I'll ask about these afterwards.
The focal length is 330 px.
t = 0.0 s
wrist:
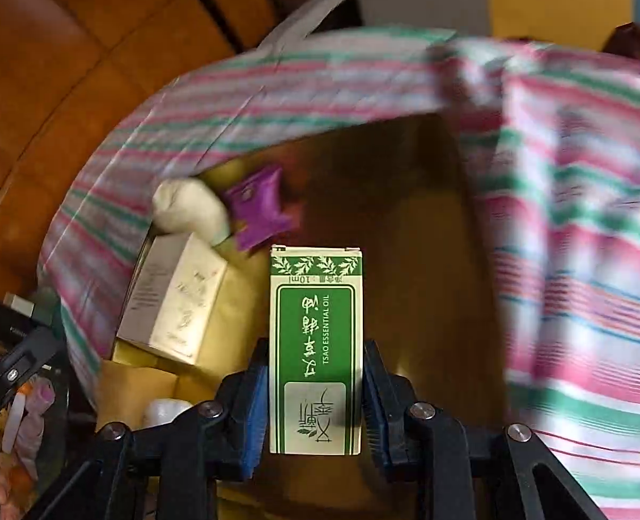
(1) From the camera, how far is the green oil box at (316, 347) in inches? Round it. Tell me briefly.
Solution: 4 inches.
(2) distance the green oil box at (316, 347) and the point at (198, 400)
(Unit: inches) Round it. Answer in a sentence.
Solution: It comes to 7 inches.
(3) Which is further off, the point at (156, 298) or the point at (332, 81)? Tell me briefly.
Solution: The point at (332, 81), by depth.
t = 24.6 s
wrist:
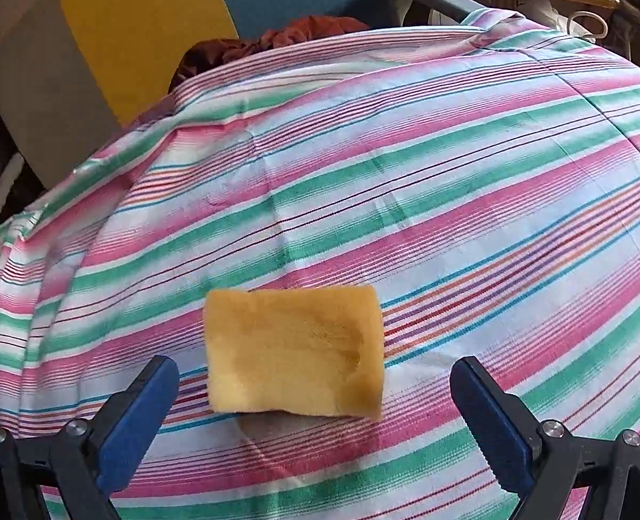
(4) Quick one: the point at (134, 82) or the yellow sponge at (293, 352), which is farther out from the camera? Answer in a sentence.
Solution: The point at (134, 82) is more distant.
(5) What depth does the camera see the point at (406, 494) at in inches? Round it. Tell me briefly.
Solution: Close to 5 inches.
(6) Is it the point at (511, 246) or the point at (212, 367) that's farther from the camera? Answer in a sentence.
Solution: The point at (511, 246) is farther.
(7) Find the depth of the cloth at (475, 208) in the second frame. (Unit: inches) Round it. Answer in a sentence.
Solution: The depth is 7 inches.
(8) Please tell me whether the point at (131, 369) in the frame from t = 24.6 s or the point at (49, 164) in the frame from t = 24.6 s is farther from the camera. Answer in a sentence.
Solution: The farther one is the point at (49, 164) in the frame from t = 24.6 s.
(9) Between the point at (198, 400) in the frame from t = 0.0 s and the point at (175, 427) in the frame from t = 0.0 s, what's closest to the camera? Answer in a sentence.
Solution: The point at (175, 427) in the frame from t = 0.0 s is nearer the lens.
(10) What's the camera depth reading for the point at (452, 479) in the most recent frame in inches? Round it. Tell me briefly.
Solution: About 5 inches.
